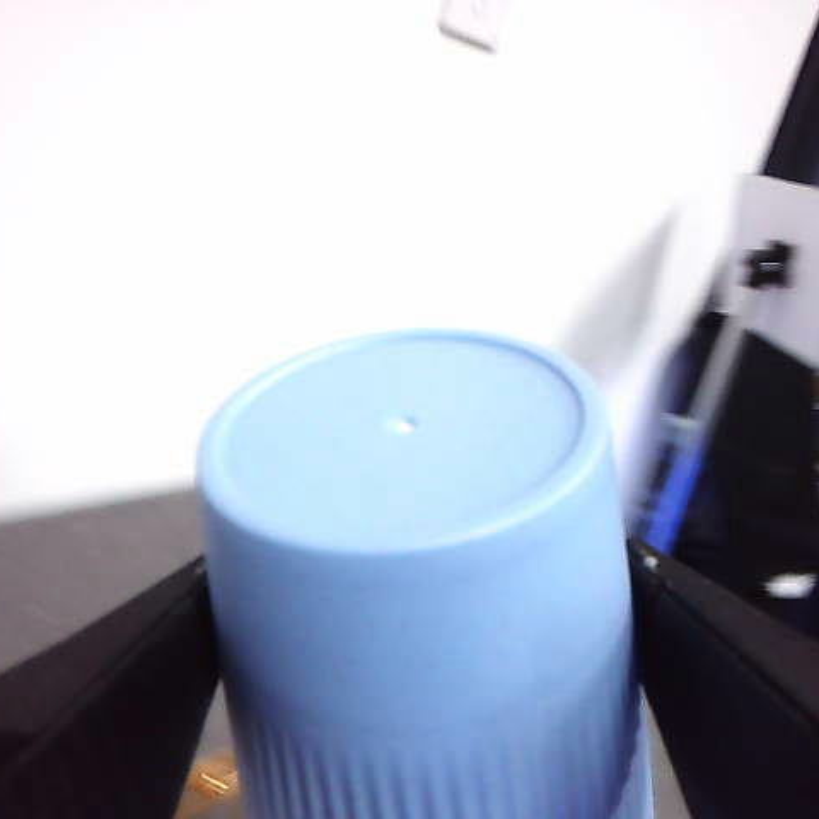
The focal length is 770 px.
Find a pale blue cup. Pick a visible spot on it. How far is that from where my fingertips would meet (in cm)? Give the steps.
Where the fingertips would meet: pixel (427, 567), depth ≈ 13.3 cm
Pale blue cup: pixel (417, 558), depth ≈ 8.6 cm
Forward = object depth − fingertip depth = 8.6 − 13.3 = -4.7 cm
Right of the fingertips ≈ -0.1 cm
Down from the fingertips ≈ -1.0 cm
Straight-line distance = √(forward² + right² + down²) = √((-4.7)² + (-0.1)² + (-1.0)²) = 4.8 cm
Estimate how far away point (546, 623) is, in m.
0.09
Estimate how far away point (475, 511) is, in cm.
8.9
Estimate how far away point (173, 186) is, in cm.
65.2
